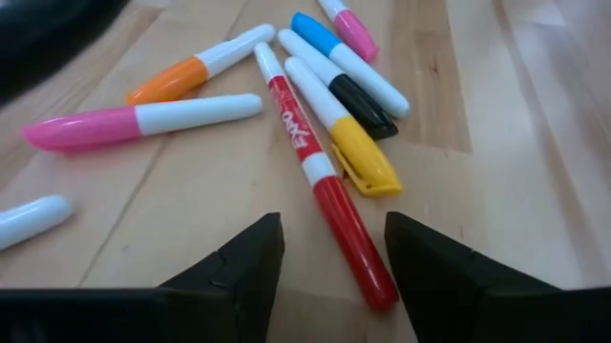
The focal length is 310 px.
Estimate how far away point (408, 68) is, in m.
0.162
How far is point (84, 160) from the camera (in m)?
0.114
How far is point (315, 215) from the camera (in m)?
0.110
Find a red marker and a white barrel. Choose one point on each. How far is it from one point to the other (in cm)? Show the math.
Red marker: at (369, 272), depth ~ 9.5 cm
White barrel: at (29, 219), depth ~ 9.5 cm
Gap in the image plane ~ 10.7 cm
Depth gap = 9.5 - 9.5 = 0.0 cm
Distance = sqrt(gap in the image plane**2 + depth gap**2) = sqrt(10.7**2 + 0.0**2) = 10.7 cm
